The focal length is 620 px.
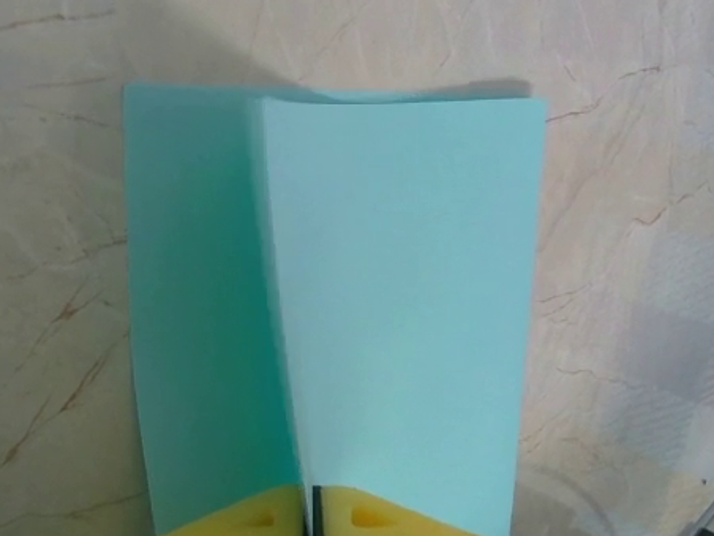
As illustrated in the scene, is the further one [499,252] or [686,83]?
[686,83]

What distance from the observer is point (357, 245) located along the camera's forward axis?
104 millimetres

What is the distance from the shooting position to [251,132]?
8.4 cm

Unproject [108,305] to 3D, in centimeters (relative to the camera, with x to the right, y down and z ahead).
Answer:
(-3.1, 0.5, 7.5)

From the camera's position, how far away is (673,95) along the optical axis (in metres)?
0.20

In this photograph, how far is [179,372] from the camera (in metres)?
0.09

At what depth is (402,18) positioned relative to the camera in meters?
0.10

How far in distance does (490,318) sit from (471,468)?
1.64 inches

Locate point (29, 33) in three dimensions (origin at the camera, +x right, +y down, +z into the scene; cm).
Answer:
(-3.3, -2.4, 6.1)

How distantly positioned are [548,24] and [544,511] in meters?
0.16

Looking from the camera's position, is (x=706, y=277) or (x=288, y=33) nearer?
(x=288, y=33)

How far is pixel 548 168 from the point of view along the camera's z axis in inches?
5.90

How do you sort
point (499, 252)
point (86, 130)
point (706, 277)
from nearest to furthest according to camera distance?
point (86, 130)
point (499, 252)
point (706, 277)

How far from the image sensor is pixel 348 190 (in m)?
0.10

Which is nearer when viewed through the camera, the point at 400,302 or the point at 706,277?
the point at 400,302

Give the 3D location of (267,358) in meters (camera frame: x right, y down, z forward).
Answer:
(-0.014, 0.014, 0.096)

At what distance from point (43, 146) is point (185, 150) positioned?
1.8 centimetres

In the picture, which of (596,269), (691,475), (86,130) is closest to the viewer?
(86,130)

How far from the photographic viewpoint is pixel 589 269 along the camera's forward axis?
7.28 inches

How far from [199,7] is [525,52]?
0.253ft

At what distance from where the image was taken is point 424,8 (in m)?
0.10

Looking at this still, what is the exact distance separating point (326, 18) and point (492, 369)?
0.310 ft
